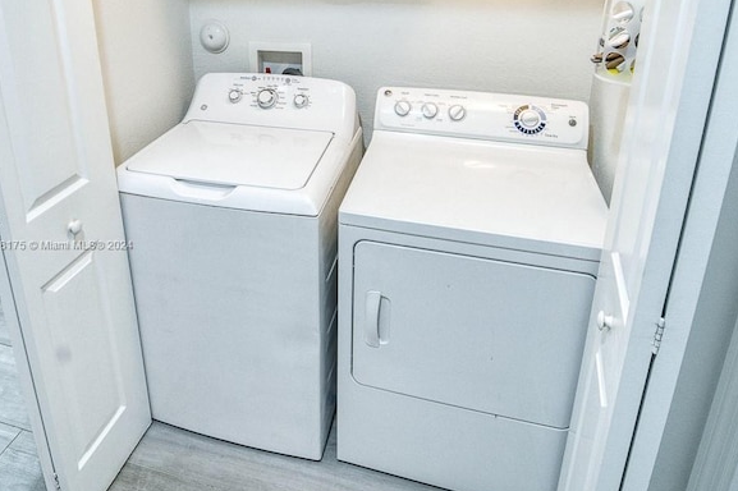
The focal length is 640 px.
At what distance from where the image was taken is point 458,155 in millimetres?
1860

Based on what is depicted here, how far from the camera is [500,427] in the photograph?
1662 mm

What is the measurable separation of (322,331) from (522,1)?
3.78ft

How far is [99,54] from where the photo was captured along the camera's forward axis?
62.3 inches

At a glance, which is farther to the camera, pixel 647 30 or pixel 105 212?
pixel 105 212

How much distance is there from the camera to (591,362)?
1290mm

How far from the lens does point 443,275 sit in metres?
1.52

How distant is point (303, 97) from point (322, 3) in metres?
0.33

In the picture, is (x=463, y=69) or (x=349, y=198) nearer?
(x=349, y=198)

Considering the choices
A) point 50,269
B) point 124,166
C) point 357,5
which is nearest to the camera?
point 50,269

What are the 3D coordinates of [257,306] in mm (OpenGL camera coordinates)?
(-294, -160, -1690)

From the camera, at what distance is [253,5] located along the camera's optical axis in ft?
6.94

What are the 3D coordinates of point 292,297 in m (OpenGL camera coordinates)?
(-0.20, -0.13, -1.65)

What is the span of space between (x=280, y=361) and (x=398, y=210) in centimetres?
56

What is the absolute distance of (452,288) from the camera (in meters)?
1.52

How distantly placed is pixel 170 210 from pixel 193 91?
76 centimetres

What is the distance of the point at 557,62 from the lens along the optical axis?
197 cm

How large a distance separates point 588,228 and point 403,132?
0.72 m

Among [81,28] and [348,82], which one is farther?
[348,82]

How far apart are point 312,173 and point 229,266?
0.32m

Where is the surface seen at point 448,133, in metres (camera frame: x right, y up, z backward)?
(0.24, 0.34, -1.94)

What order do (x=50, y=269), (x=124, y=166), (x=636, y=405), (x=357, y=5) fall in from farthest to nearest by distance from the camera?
(x=357, y=5)
(x=124, y=166)
(x=50, y=269)
(x=636, y=405)

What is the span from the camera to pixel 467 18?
1982 millimetres
